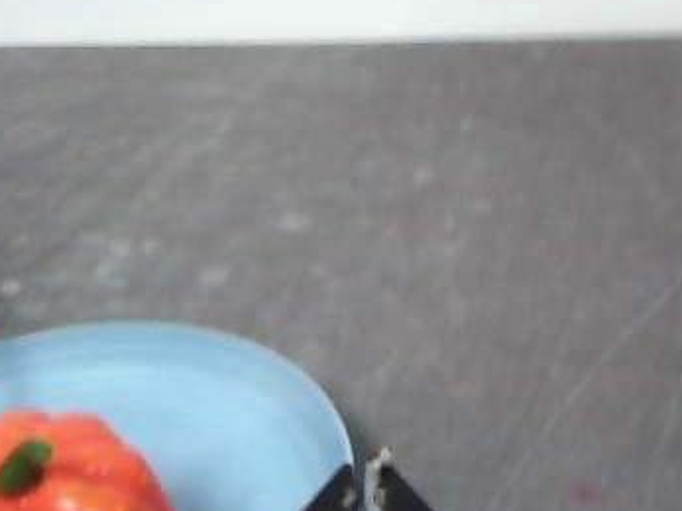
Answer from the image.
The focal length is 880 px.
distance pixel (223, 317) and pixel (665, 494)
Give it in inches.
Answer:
8.1
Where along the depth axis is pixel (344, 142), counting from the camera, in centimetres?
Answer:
57.0
